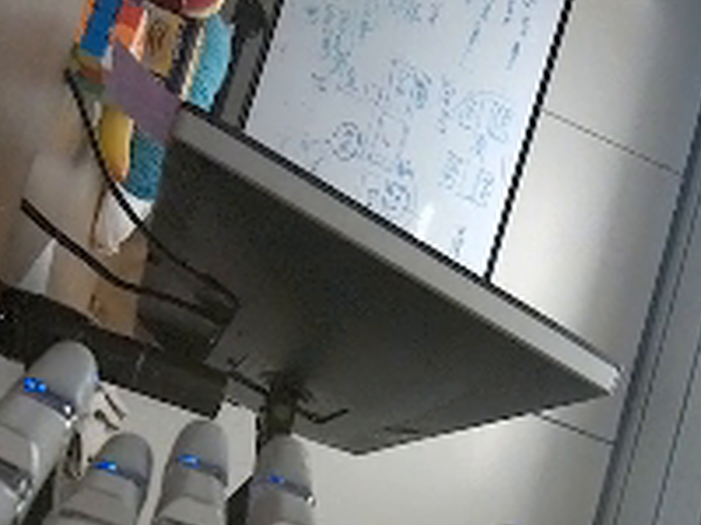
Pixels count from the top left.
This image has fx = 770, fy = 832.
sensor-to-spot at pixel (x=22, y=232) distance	66 centimetres
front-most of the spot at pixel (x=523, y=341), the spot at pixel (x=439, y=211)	the spot at pixel (x=523, y=341)
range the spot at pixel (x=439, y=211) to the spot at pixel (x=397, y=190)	13 centimetres
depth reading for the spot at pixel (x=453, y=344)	62 centimetres
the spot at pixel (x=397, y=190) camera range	220 centimetres
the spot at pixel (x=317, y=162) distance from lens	216 centimetres
